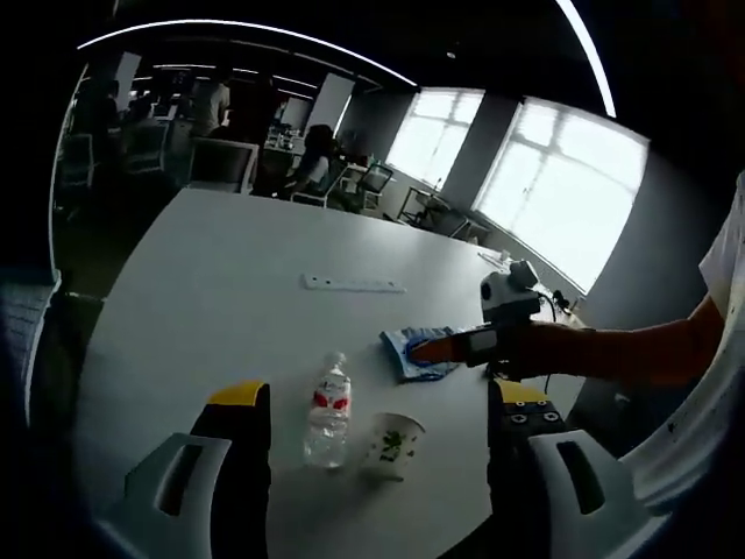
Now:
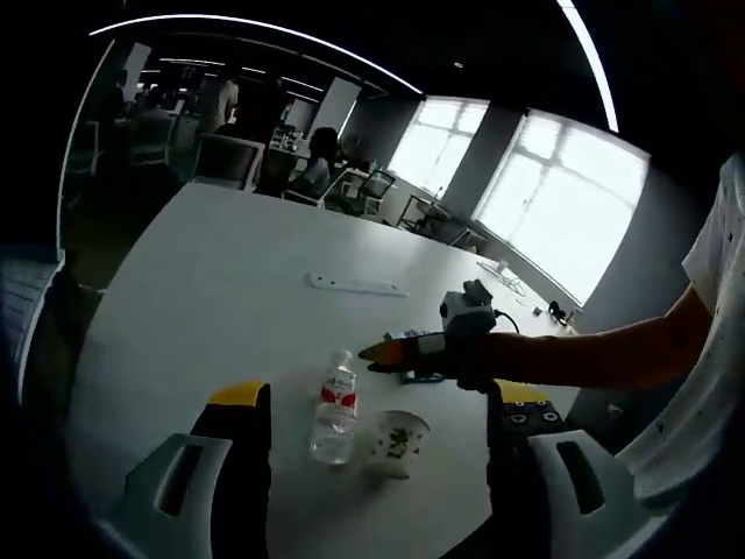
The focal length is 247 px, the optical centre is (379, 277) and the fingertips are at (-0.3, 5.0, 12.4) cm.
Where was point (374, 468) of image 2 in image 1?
[369, 471]
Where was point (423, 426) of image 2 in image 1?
[417, 429]
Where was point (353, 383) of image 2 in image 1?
[346, 386]
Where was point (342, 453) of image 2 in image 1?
[337, 456]
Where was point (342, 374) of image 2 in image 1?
[335, 377]
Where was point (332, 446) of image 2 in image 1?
[326, 450]
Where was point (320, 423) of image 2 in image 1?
[313, 427]
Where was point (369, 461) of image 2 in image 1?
[363, 465]
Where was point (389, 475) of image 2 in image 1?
[384, 478]
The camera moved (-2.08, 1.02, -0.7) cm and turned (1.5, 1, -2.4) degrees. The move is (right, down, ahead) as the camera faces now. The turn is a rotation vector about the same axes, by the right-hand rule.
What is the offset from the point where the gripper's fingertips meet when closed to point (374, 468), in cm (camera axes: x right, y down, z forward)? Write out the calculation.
Match in image 1: (369, 471)
Lens distortion: too large to triangulate
Depth ≈ 23.5 cm
Right of the camera ≈ -0.7 cm
Down from the camera ≈ 23.4 cm
Offset = (right, down, depth) − fingertips = (-0.7, 23.4, 23.5) − (-0.3, 5.0, 12.4) = (-0.4, 18.4, 11.1) cm
If I closed now, would that point be between the fingertips? no
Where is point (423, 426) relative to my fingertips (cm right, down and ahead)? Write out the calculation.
Match in image 1: (417, 429)
Lens distortion: too large to triangulate
Depth ≈ 27.7 cm
Right of the camera ≈ 5.7 cm
Down from the camera ≈ 19.6 cm
Offset = (right, down, depth) − fingertips = (5.7, 19.6, 27.7) − (-0.3, 5.0, 12.4) = (6.0, 14.6, 15.3) cm
If I closed now, would that point be between the fingertips? no
